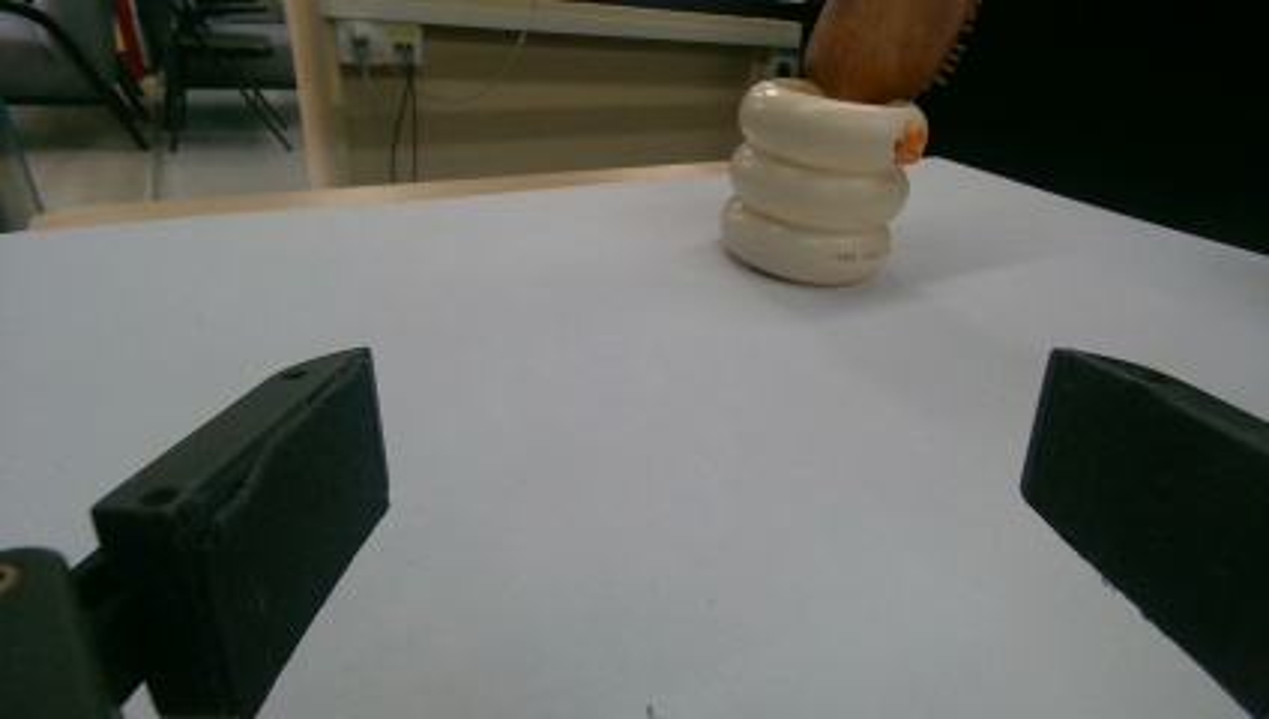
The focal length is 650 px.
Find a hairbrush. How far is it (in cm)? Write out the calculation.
Location: (884, 49)
Endpoints: (806, 52), (959, 52)
Size in the image = 959 - 806 = 153 px
True size ~ 8.4 cm
Distance from the camera = focal length * true size / size in the image = 650 * 8.4 / 153 = 35.7 cm
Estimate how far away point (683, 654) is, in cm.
16.6
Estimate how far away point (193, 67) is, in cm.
295.2
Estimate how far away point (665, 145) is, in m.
1.872
